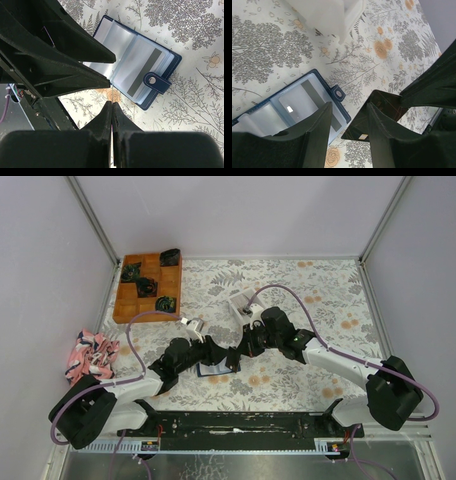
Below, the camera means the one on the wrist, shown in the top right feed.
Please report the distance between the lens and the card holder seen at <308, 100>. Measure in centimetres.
20.7
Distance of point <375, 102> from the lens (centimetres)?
14.2
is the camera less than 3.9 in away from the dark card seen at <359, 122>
no
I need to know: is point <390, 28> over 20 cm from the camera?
yes
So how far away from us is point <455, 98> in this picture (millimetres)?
142
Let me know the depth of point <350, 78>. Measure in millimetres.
278
